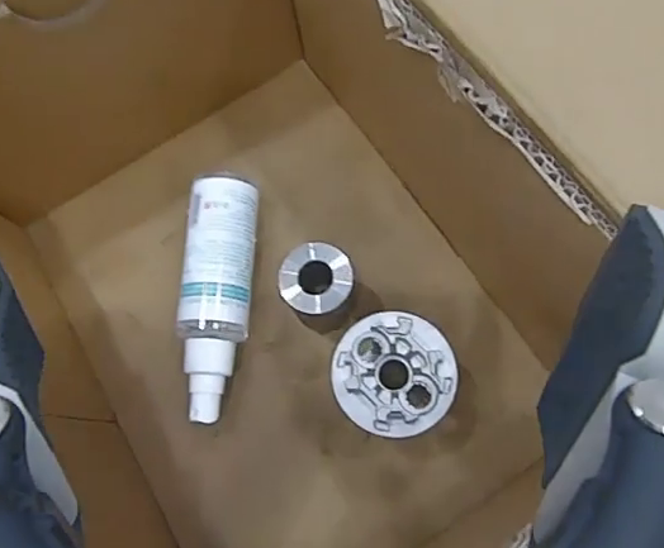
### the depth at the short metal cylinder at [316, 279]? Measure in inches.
12.7 inches

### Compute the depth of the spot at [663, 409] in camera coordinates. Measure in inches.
2.9 inches

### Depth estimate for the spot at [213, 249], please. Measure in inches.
13.0 inches

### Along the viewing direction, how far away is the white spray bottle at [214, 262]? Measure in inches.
12.9 inches

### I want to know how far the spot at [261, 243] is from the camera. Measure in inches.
14.5 inches

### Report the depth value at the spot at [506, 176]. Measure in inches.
9.3 inches

